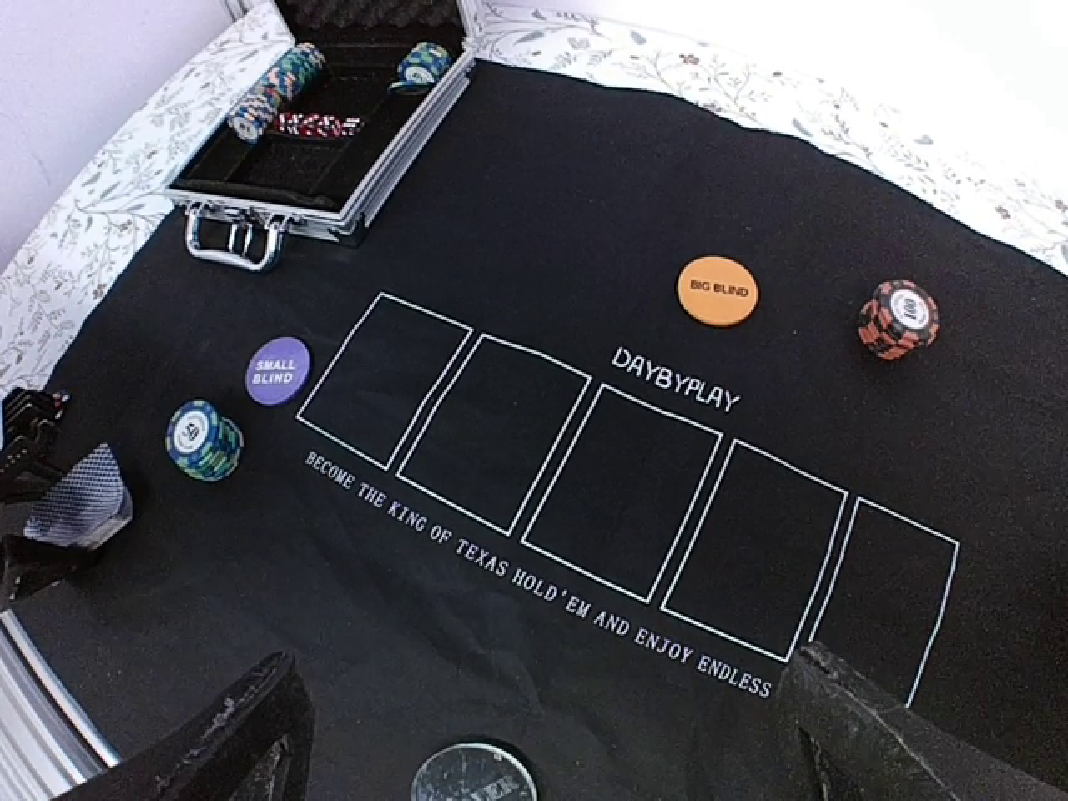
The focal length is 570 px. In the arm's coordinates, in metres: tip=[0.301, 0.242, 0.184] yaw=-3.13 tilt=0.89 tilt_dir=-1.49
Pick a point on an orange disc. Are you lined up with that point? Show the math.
Orange disc: pixel (718, 291)
Where the gripper would land if lowered vertically: (579, 663)
Gap right in the picture: about 0.093 m
Gap up in the picture: about 0.200 m
Picture right, in the arm's axes = (cos(yaw), sin(yaw)) = (cos(-3.13), sin(-3.13)) = (-1.000, -0.012)
Picture up, in the arm's axes = (-sin(yaw), cos(yaw)) = (0.012, -1.000)
Move = gap right * picture right + gap up * picture up = 0.093 * (-1.000, -0.012) + 0.200 * (0.012, -1.000) = (-0.091, -0.201) m
Target = tip + move = (0.301, 0.242) + (-0.091, -0.201) = (0.210, 0.041) m
Distance to move = sqrt((-0.091)^2 + (-0.201)^2) = 0.221 m
Lined up (within 0.02 m)? 0.221 >= 0.02, so no
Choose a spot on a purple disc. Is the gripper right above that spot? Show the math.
Purple disc: pixel (277, 371)
Where the gripper would land if lowered vertically: (579, 663)
Gap right in the picture: about -0.177 m
Gap up in the picture: about 0.167 m
Picture right, in the arm's axes = (cos(yaw), sin(yaw)) = (cos(-3.13), sin(-3.13)) = (-1.000, -0.012)
Picture up, in the arm's axes = (-sin(yaw), cos(yaw)) = (0.012, -1.000)
Move = gap right * picture right + gap up * picture up = -0.177 * (-1.000, -0.012) + 0.167 * (0.012, -1.000) = (0.179, -0.165) m
Target = tip + move = (0.301, 0.242) + (0.179, -0.165) = (0.480, 0.077) m
Distance to move = sqrt(0.179^2 + (-0.165)^2) = 0.243 m
Lined up (within 0.02 m)? 0.243 >= 0.02, so no
